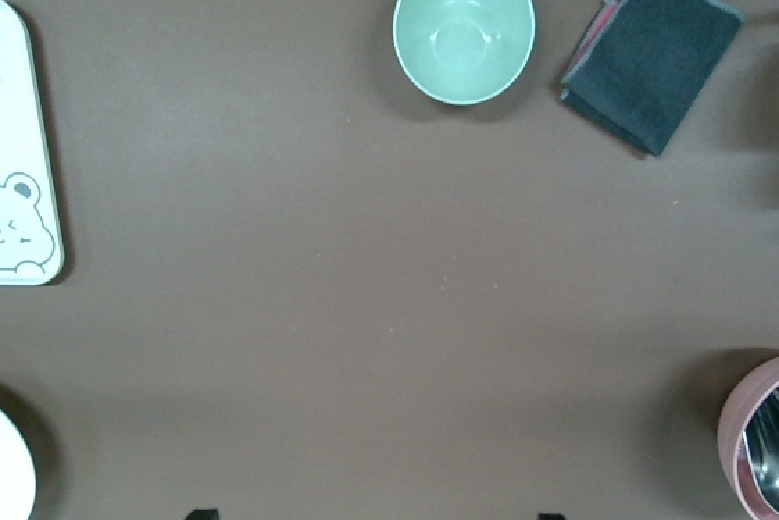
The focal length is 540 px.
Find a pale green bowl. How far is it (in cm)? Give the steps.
Position in the image: (463, 46)
Opposite edges: (396, 50), (531, 50)
Size in the image = 531 - 396 = 135 px
Physical size ~ 11.7 cm
Distance = focal length * physical size / size in the image = 540 * 11.7 / 135 = 46.8 cm
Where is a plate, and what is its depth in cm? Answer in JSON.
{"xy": [3, 473], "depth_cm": 59.8}
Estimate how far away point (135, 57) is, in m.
0.507
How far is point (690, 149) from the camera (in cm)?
52.0
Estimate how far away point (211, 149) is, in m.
0.526
